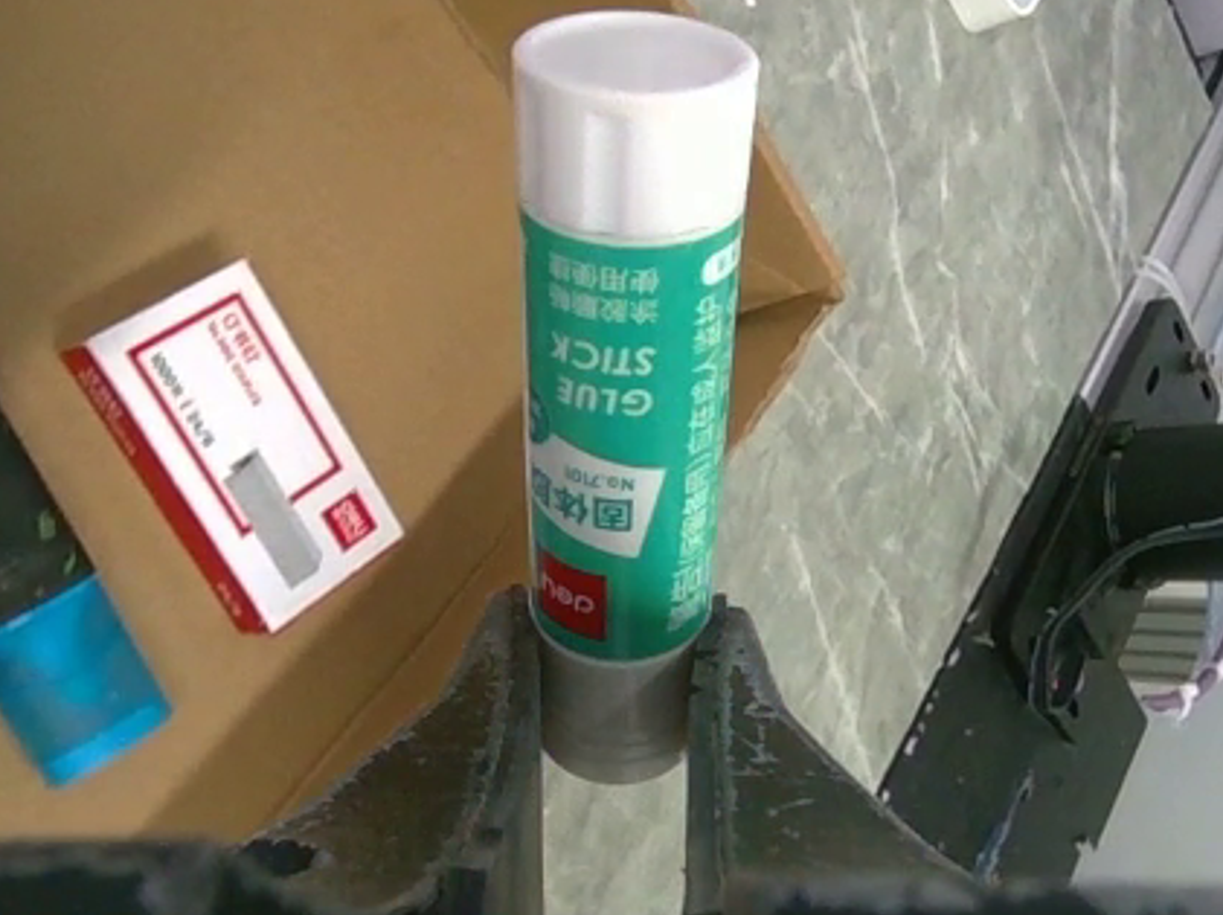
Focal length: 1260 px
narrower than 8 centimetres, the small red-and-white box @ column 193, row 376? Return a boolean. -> true
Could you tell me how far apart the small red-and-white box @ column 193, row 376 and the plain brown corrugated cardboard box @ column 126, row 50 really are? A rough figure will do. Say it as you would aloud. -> seven centimetres
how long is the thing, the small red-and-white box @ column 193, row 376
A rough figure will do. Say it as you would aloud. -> seven centimetres
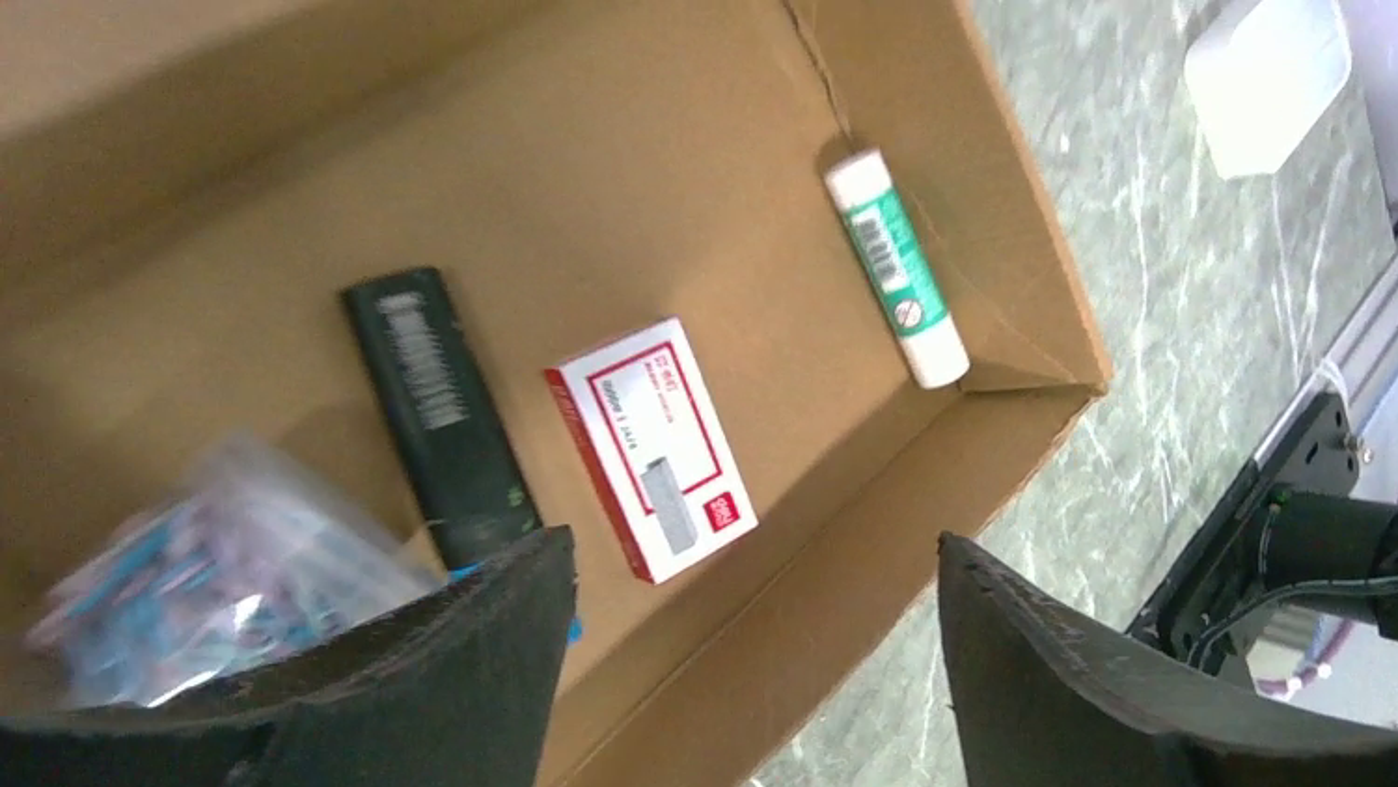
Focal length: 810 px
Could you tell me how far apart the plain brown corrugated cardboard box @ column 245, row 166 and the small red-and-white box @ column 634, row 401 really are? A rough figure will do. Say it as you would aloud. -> ten centimetres
